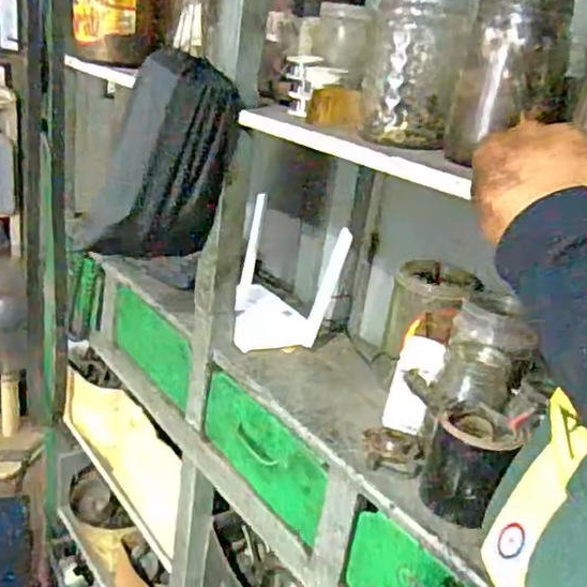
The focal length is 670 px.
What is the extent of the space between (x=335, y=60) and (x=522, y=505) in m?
0.556

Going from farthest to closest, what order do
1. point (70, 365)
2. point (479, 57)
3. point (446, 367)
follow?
1. point (70, 365)
2. point (446, 367)
3. point (479, 57)

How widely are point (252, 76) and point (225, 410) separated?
0.420m

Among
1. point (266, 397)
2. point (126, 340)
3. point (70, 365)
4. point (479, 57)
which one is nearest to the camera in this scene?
point (479, 57)

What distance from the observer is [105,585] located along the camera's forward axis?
4.192ft

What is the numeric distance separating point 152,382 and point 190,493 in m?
0.174

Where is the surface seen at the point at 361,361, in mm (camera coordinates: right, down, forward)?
(93, 93, 918)

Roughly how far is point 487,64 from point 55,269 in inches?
34.51

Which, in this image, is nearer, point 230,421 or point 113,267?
point 230,421

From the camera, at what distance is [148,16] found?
107.0 centimetres

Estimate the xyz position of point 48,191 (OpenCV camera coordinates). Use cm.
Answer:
(-44.0, -18.4, 118.9)

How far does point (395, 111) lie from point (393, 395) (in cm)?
32.7

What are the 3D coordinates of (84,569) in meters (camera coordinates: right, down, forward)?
(-0.416, 0.548, 1.327)

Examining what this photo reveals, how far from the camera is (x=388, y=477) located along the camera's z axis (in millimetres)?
685

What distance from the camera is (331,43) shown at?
780 millimetres

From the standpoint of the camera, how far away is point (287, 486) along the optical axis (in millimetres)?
791

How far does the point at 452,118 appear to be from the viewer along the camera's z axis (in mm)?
602

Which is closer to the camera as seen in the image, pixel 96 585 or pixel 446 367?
pixel 446 367

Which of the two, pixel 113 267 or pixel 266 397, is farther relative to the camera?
pixel 113 267

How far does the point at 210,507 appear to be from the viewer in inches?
39.29

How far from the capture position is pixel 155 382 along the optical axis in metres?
1.009

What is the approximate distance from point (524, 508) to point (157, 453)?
78.6 centimetres

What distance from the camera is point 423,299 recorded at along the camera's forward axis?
792mm
